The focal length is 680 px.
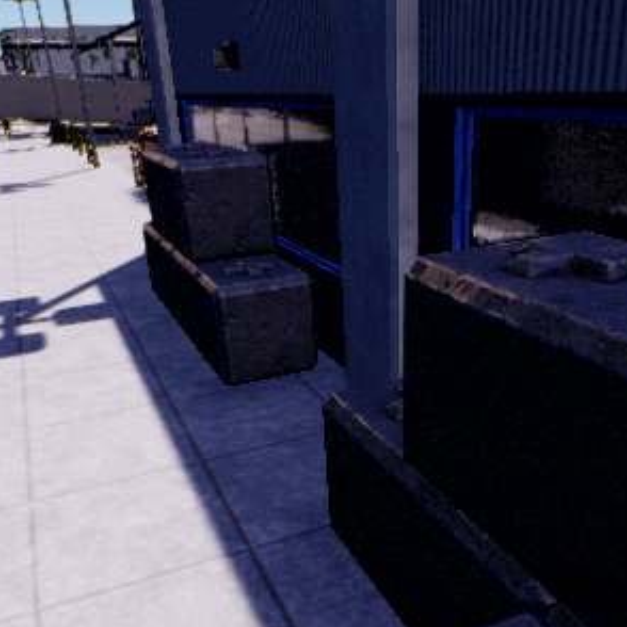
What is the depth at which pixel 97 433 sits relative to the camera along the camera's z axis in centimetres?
583

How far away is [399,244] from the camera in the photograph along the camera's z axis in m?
5.04

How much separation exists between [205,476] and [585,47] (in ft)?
11.9

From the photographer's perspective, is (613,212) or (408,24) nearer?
(613,212)

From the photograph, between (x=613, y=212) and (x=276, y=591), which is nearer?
(x=613, y=212)

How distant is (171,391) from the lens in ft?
21.7

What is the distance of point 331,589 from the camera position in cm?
372

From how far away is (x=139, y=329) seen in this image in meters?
8.48

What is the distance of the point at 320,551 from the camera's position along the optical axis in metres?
4.07

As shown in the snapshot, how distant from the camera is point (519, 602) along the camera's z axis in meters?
2.33

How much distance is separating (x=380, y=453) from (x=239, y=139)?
6790 mm

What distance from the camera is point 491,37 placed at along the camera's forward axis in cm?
399

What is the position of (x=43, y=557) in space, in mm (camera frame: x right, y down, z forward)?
(-1685, 1553, 4213)

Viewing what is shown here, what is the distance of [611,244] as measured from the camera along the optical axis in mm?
2592

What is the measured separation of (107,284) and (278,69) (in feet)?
15.8

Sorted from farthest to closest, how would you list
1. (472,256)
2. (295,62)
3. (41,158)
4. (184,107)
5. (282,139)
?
(41,158) → (184,107) → (282,139) → (295,62) → (472,256)

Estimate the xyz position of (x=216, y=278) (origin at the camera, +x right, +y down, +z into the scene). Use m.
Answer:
(-0.90, -0.28, 6.65)

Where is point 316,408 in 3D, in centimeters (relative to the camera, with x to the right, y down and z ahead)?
(4, 88, 604)

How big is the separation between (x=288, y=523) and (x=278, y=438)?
4.01 feet

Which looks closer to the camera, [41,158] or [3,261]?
[3,261]

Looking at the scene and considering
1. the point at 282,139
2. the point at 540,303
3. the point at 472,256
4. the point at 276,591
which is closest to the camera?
the point at 540,303

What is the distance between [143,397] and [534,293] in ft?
16.2

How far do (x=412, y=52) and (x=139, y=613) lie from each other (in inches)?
152
